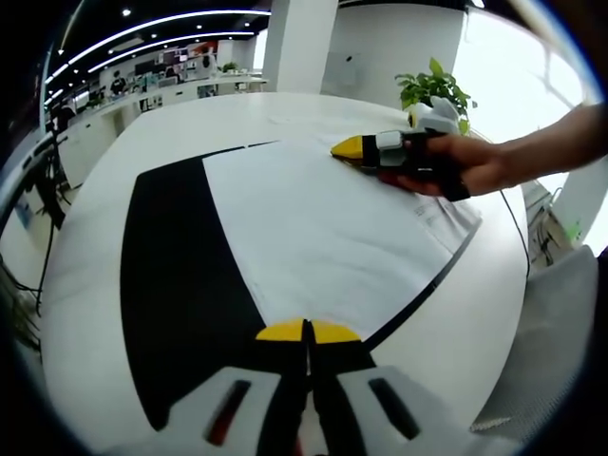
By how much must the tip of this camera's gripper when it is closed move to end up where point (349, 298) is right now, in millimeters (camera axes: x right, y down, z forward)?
(27, -8, 20)

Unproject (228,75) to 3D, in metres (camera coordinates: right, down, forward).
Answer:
(-1.869, -3.652, 3.494)

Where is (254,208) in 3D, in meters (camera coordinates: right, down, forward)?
(-0.051, -0.019, 0.192)

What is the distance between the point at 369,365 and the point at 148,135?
57.4cm

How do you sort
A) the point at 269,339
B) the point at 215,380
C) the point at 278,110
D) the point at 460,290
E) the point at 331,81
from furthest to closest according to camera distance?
the point at 331,81, the point at 278,110, the point at 460,290, the point at 269,339, the point at 215,380

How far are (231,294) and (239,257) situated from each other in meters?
0.031

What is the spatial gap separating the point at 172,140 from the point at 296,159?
27.4cm

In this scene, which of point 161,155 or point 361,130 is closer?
point 161,155

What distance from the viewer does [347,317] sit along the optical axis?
0.125 m

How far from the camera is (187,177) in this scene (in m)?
0.221

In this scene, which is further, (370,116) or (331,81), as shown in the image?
(331,81)

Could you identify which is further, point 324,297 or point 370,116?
point 370,116

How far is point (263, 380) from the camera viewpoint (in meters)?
0.053

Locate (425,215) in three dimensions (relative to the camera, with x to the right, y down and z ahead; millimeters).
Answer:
(147, -16, 217)

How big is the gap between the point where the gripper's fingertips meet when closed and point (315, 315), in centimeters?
0.9

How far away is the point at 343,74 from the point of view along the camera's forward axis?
255.6 cm

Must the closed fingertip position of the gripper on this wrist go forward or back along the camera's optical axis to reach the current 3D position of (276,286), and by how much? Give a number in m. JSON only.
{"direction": "forward", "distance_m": 0.021}

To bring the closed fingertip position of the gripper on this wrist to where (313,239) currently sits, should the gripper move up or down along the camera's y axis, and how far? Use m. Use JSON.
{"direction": "up", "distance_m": 0.048}

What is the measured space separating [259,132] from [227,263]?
304 mm

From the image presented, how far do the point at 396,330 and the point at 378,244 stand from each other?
0.259 ft

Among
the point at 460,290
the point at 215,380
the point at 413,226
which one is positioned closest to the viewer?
the point at 215,380

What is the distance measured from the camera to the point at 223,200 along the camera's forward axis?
19.5 cm

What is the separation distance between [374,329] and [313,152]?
25.6 centimetres

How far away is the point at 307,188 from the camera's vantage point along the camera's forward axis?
223 mm

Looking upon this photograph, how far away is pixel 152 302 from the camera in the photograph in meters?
0.108

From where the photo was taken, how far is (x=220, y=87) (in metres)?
3.402

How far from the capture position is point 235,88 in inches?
146.94
